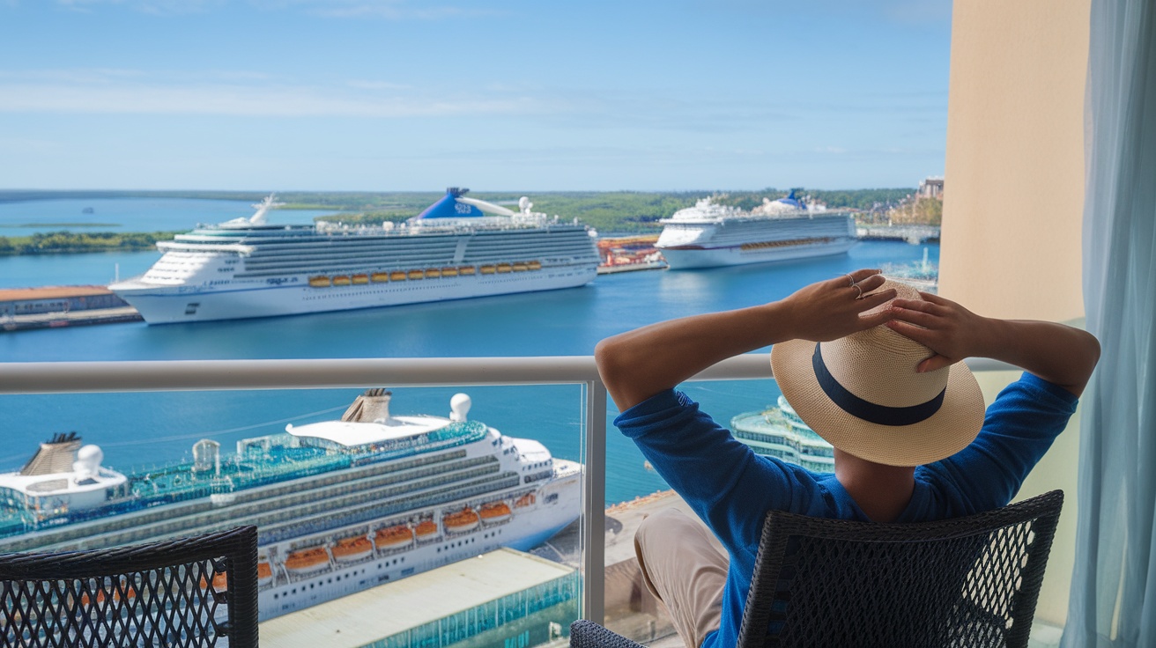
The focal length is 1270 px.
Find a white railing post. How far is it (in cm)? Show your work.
Pixel: (596, 503)
Opposite edges: (593, 621), (596, 380)
Span in the image = sqrt((596 - 593)^2 + (621 - 380)^2) = 241 px
True span ≈ 59.2 cm
Distance from the camera = focal length * true span / span in the image = 1270 * 59.2 / 241 = 312.0 cm
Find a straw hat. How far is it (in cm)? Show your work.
Pixel: (880, 393)
Opposite edges: (771, 358), (979, 428)
Span in the image = sqrt((979 - 771)^2 + (428 - 358)^2) = 219 px
True span ≈ 37.7 cm
Distance from the camera = focal length * true span / span in the image = 1270 * 37.7 / 219 = 218.6 cm
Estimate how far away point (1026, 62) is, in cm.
404.0
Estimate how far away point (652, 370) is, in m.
2.116
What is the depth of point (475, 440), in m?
3.159
